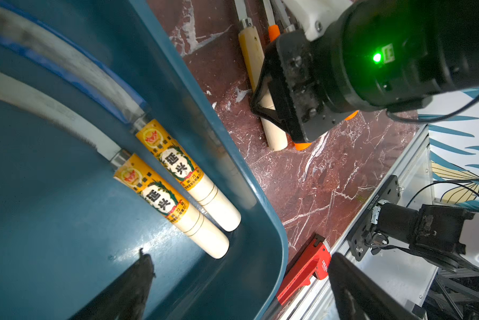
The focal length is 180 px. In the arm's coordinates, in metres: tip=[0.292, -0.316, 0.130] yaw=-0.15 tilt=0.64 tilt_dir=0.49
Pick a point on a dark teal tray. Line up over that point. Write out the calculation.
Dark teal tray: at (70, 225)
Spot straight below the gripper: (194, 208)
Error right in the picture ≈ -0.092 m
Error up in the picture ≈ -0.002 m
Picture right, in the arm's axes = (cos(yaw), sin(yaw)) = (cos(-0.15), sin(-0.15)) = (0.989, -0.149)
Picture up, in the arm's axes = (-sin(yaw), cos(yaw)) = (0.149, 0.989)
Move = error right * picture right + error up * picture up = -0.092 * (0.989, -0.149) + (-0.002) * (0.149, 0.989) = (-0.091, 0.012) m
Goal = tip + move = (0.292, -0.316) + (-0.091, 0.012) = (0.201, -0.304) m
Distance to move = sqrt((-0.091)^2 + 0.012^2) = 0.092 m
Lined up already (within 0.02 m)? 0.092 >= 0.02, so no
